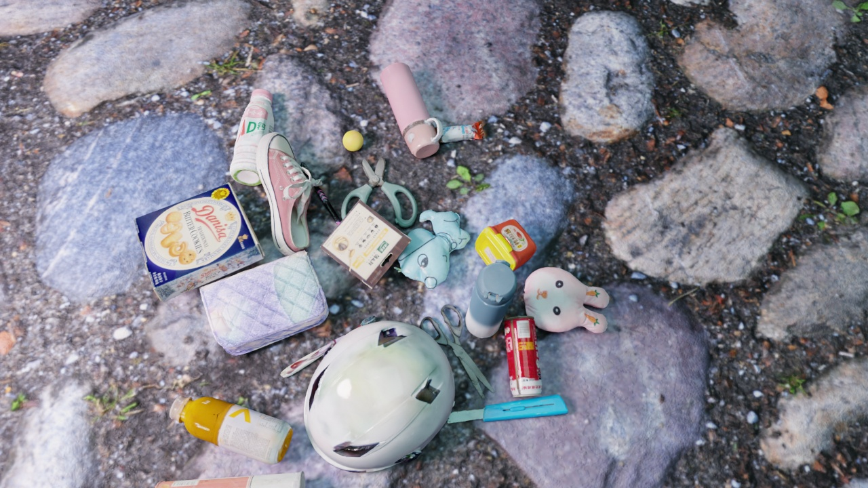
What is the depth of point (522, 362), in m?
1.032
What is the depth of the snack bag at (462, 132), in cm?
125.5
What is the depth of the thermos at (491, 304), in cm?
101.4
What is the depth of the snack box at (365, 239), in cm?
111.4
